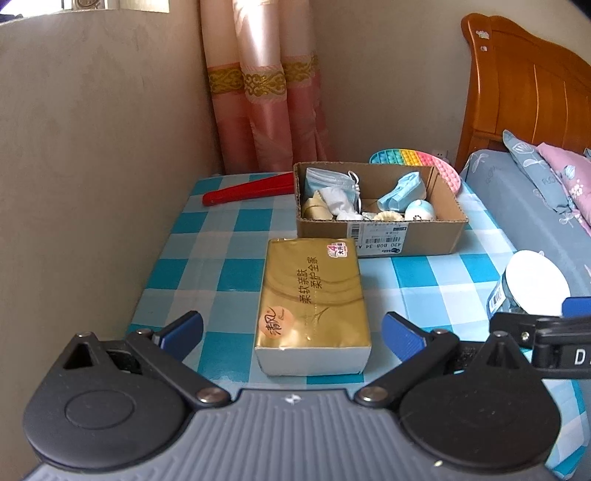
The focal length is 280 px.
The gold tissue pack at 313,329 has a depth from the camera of 21.5 centimetres.
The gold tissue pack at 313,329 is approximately 9.2 centimetres in width.
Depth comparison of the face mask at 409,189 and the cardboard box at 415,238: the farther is the face mask.
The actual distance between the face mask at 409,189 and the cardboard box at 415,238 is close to 8.9 centimetres.
